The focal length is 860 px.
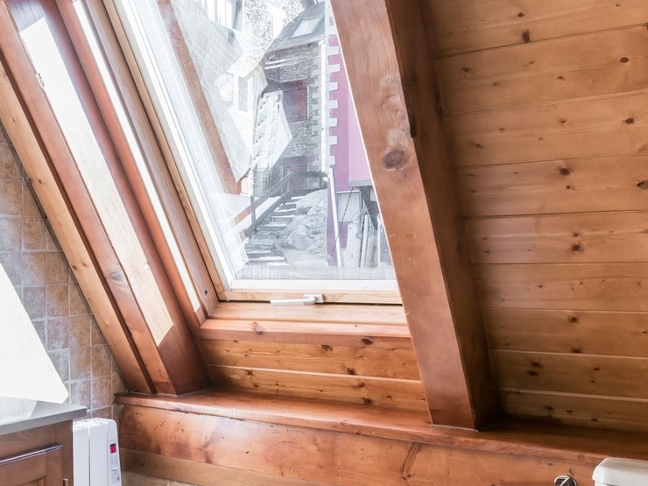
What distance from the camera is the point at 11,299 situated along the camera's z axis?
241 cm

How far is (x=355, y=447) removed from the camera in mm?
2444

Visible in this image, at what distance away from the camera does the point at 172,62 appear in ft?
7.87

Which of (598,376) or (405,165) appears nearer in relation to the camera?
(405,165)

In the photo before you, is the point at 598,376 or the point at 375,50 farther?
the point at 598,376

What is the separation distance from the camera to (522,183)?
211 cm

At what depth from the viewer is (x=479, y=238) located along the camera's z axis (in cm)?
223

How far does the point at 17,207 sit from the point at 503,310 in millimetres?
1386

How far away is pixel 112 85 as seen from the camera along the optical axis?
2367 millimetres

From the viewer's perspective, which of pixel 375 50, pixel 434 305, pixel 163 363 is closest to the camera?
pixel 375 50

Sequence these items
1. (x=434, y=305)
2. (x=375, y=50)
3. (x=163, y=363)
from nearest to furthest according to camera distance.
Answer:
(x=375, y=50) < (x=434, y=305) < (x=163, y=363)

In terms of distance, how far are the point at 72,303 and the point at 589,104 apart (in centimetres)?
158

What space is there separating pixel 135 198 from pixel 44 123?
1.16ft

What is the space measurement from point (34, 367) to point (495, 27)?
5.11 feet

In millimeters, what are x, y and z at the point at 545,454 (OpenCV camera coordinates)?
(509, 508, 2202)

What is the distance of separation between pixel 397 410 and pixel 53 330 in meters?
1.06

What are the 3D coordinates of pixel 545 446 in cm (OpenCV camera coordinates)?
(52, 50, 223)

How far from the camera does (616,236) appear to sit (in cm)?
211

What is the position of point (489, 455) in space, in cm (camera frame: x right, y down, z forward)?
(40, 54, 227)

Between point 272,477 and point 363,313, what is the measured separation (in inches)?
22.4

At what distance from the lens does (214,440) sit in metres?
2.65

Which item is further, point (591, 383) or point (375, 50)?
point (591, 383)

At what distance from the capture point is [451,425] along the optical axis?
239 cm
